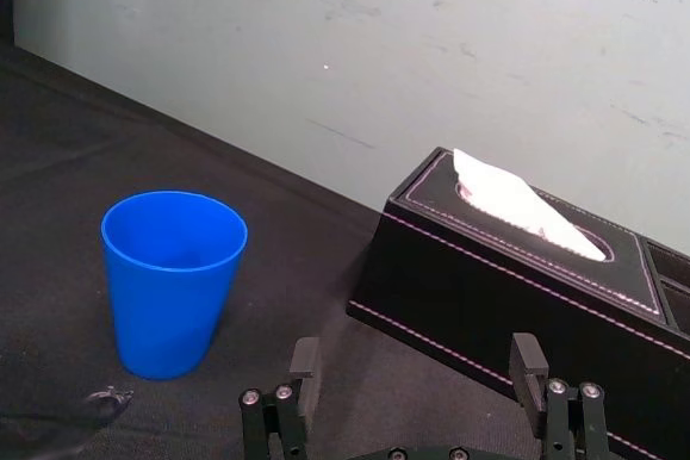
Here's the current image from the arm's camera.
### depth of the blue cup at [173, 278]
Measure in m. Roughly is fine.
The estimated depth of the blue cup at [173, 278] from the camera is 0.20 m.

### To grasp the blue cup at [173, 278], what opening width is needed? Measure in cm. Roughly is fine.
To fit around the blue cup at [173, 278], the fingers should spread 6 cm.

